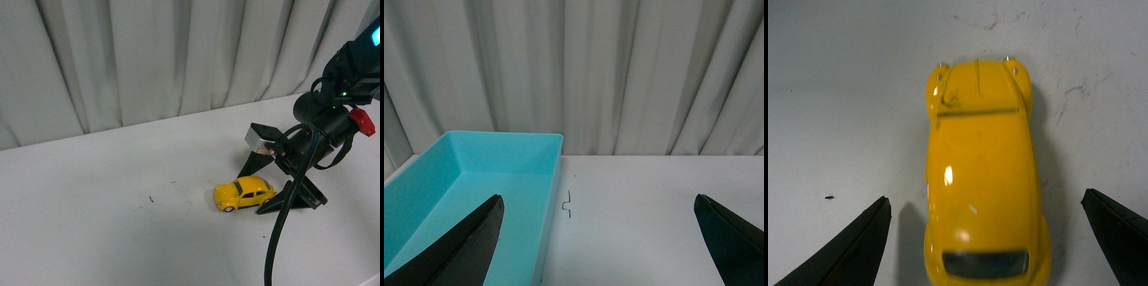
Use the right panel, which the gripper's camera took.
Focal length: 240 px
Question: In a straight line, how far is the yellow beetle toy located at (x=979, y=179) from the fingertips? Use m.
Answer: 0.024

